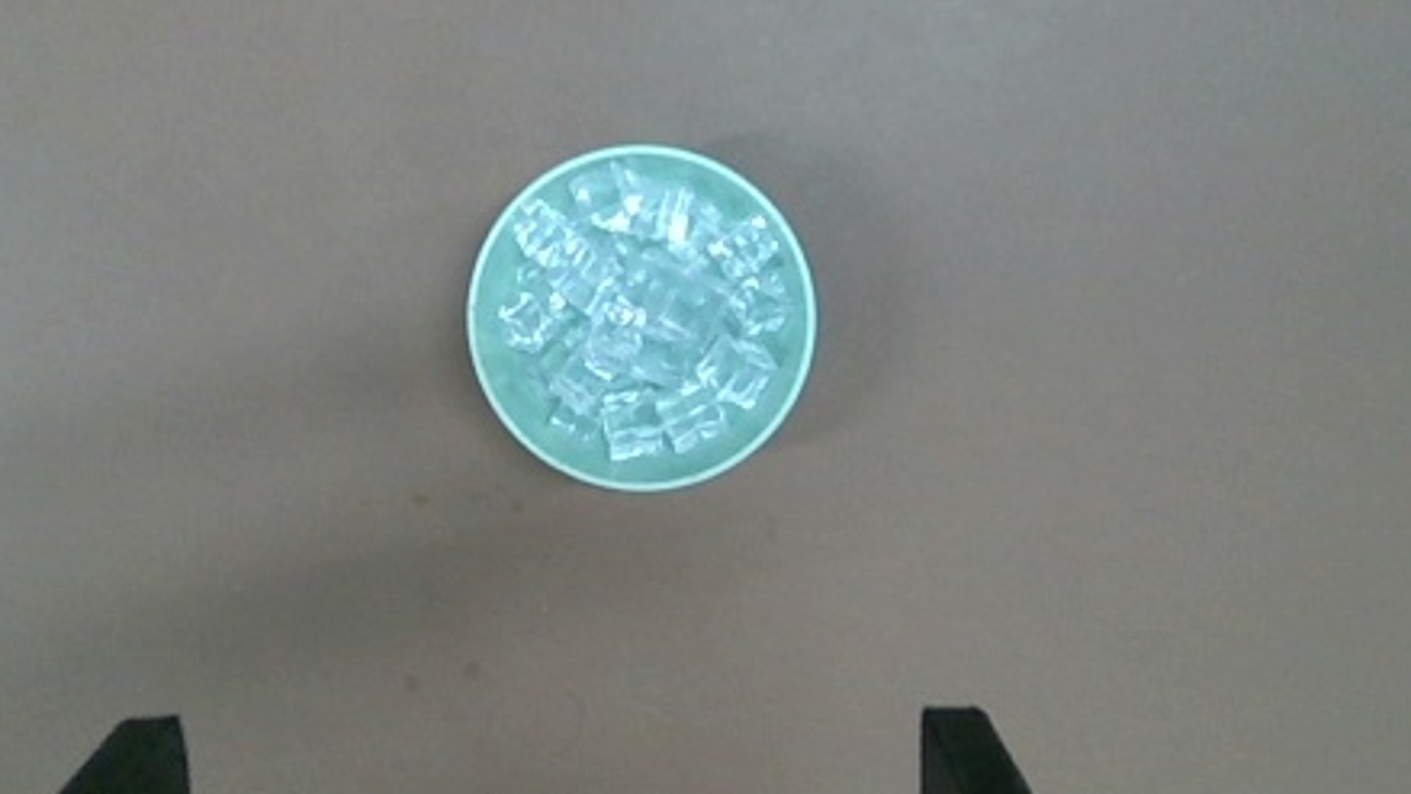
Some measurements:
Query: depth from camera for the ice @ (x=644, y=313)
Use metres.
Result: roughly 0.497 m
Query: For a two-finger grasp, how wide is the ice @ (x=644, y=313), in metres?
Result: roughly 0.112 m
